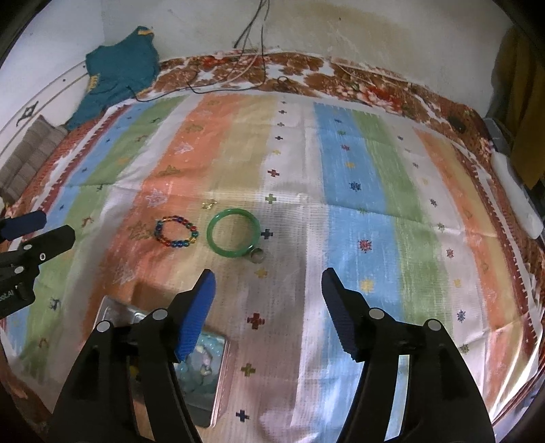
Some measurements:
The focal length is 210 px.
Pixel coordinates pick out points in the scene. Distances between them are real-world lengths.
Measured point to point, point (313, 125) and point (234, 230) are thirty-two centimetres apart.
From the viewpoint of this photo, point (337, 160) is thirty-seven centimetres away.
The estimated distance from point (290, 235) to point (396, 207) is twenty centimetres.
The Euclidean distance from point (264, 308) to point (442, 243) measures thirty-three centimetres.
